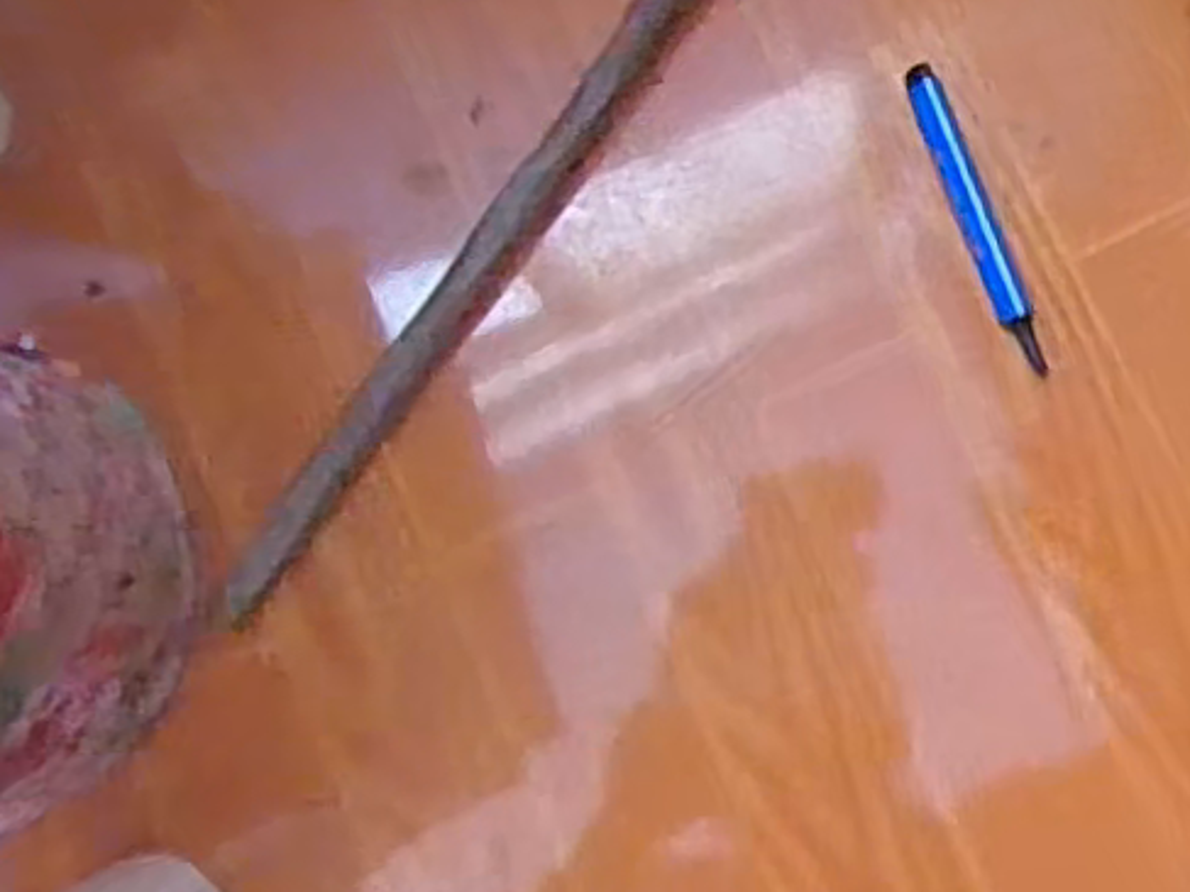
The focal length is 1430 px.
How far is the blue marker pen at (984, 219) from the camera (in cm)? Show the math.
Edge pixels: (912, 65), (1041, 376)
Real span across the view: about 11.5 cm
Apparent span = sqrt((1041 - 912)^2 + (376 - 65)^2) = 337 px
Distance = focal length * real span / apparent span = 1430 * 11.5 / 337 = 48.8 cm
